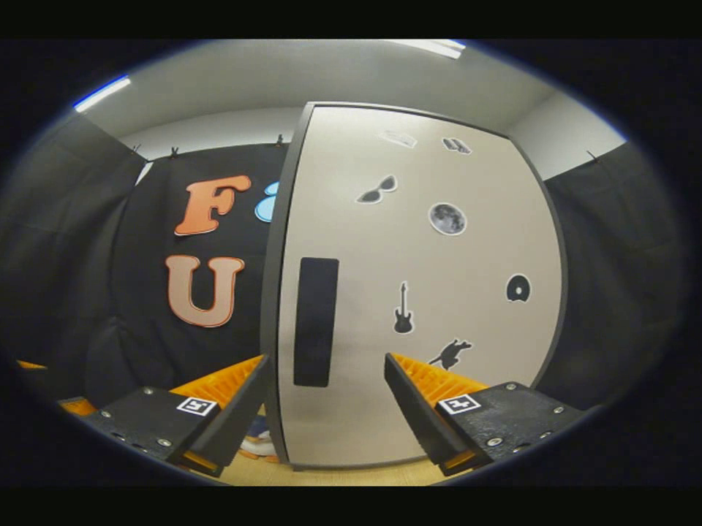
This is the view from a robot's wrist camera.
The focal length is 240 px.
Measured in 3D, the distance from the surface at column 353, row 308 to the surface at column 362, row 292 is 20 millimeters.
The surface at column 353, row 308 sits 224 millimeters from the camera.
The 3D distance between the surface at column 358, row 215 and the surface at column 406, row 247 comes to 63 millimeters.
